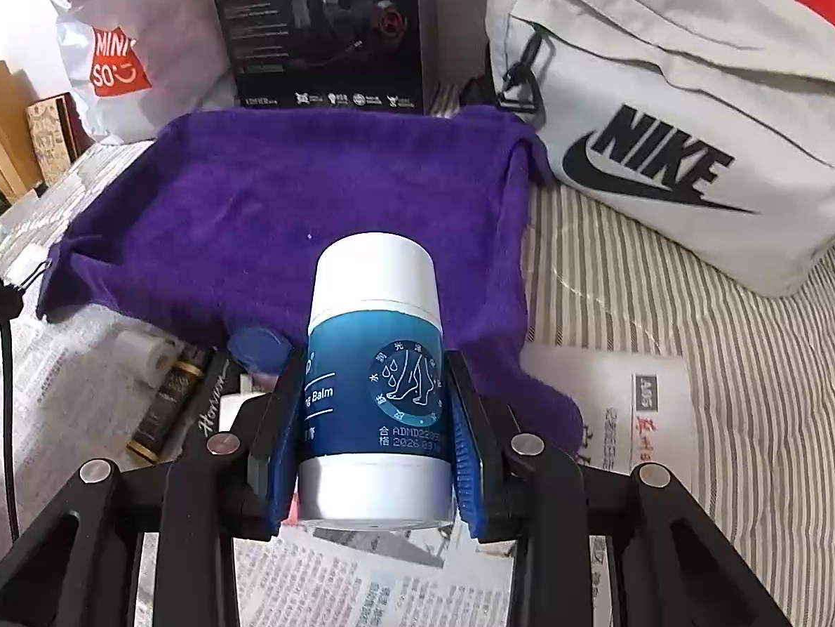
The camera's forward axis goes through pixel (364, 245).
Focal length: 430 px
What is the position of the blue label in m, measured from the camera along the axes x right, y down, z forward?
(-0.001, 0.027, 0.092)
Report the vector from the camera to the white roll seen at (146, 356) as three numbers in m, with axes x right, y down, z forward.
(-0.129, 0.057, 0.212)
